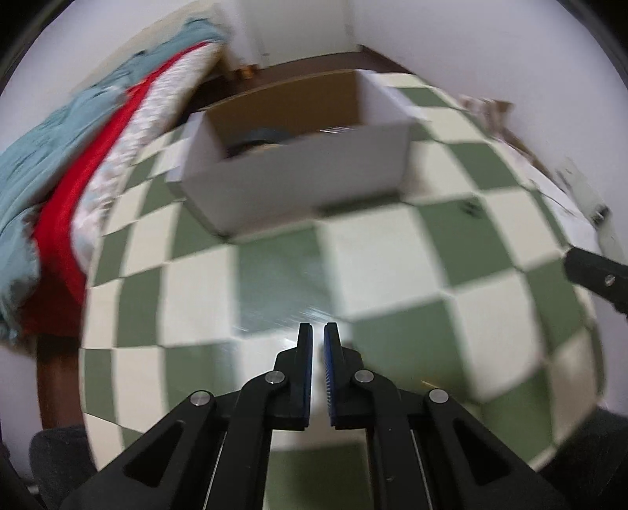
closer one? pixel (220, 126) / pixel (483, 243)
Pixel (483, 243).
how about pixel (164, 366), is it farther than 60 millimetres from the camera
Yes.
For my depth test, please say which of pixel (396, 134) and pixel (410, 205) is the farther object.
Pixel (410, 205).
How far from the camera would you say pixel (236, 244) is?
192 millimetres.
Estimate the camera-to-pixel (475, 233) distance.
163 millimetres.
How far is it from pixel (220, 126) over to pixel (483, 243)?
273 millimetres.
